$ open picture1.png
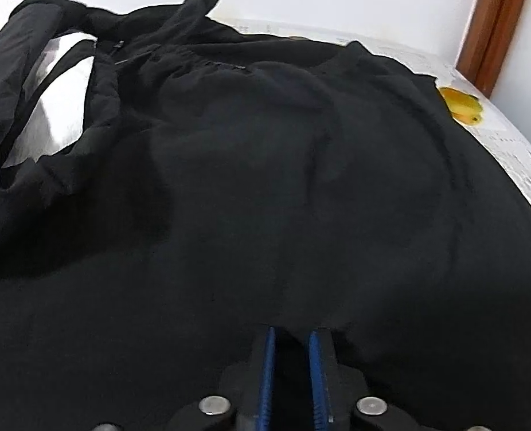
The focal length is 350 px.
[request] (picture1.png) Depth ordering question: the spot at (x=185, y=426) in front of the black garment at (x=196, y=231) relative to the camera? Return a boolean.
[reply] true
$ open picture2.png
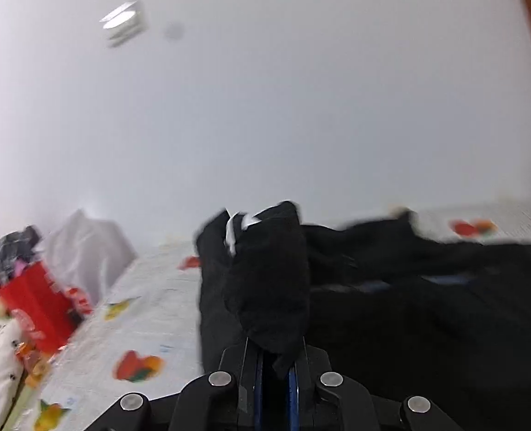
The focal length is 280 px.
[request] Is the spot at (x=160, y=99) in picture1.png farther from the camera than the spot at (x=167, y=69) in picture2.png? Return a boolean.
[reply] false
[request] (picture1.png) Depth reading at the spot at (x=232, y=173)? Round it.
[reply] 7 in
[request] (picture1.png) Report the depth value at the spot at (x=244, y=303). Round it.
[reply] 6 in
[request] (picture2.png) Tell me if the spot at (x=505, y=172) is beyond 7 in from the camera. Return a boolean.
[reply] true
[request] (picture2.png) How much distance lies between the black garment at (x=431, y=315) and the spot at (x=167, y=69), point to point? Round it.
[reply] 21 in
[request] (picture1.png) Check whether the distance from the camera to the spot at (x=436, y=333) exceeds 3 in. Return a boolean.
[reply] true
